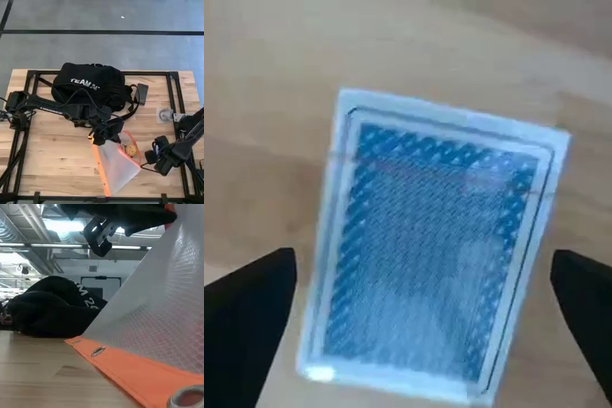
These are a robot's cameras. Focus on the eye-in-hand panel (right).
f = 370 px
Query: gap between jaw tips and the blue patterned card box @ <434, 243>, in cm?
Result: About 1.8 cm.
